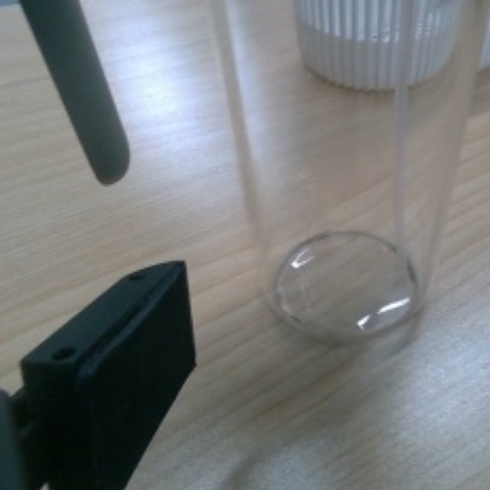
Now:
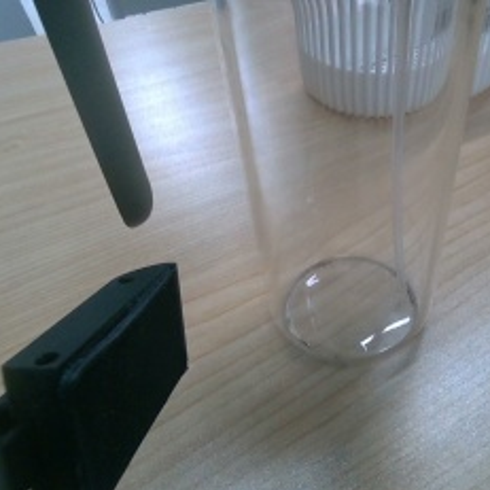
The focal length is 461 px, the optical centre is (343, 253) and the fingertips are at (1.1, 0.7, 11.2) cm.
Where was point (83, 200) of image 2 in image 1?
[65, 169]
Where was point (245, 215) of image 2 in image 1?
[235, 187]
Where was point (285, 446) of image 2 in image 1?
[273, 428]
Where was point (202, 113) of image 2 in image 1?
[194, 83]
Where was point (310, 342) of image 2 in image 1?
[303, 319]
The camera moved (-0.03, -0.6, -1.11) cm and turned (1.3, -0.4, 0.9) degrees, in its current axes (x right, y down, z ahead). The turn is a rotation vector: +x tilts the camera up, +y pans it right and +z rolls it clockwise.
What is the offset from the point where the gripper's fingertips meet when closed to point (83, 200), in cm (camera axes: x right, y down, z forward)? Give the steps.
In image 1: (65, 169)
Lens distortion: small
With the camera's turn undone = (65, 169) rotated by (-1.3, 0.4, -0.9) degrees = (69, 184)
Parallax in y = 184 − 200 = -16 px
Pixels from centre = 184 − 253 = -69 px
Depth = (focal length × move down − pixels from centre × move ahead) / parallax = (461 × (-0.6) − (-69) × (-1.11)) / (-16) = (-276.6 − 76.59) / (-16) = -353.19 / (-16) = 22.1 cm
Right of the camera = (x − centre x) × depth / focal length = (83 − 343) × 22.1 / 461 = -12.5 cm
Down from the camera = (y − centre y) × depth / focal length = (200 − 253) × 22.1 / 461 = -2.5 cm
Offset = (right, down, depth) − fingertips = (-12.5, -2.5, 22.1) − (1.1, 0.7, 11.2) = (-13.6, -3.2, 10.9) cm
Between the fingers? no
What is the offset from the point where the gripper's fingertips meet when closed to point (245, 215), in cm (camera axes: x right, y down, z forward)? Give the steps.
In image 1: (235, 187)
Lens distortion: small
With the camera's turn undone = (235, 187) rotated by (-1.3, 0.4, -0.9) degrees = (238, 199)
Parallax in y = 199 − 215 = -16 px
Pixels from centre = 199 − 253 = -54 px
Depth = (focal length × move down − pixels from centre × move ahead) / parallax = (461 × (-0.6) − (-54) × (-1.11)) / (-16) = (-276.6 − 59.94) / (-16) = -336.54 / (-16) = 21.0 cm
Right of the camera = (x − centre x) × depth / focal length = (245 − 343) × 21.0 / 461 = -4.5 cm
Down from the camera = (y − centre y) × depth / focal length = (215 − 253) × 21.0 / 461 = -1.7 cm
Offset = (right, down, depth) − fingertips = (-4.5, -1.7, 21.0) − (1.1, 0.7, 11.2) = (-5.6, -2.4, 9.8) cm
Between the fingers? no
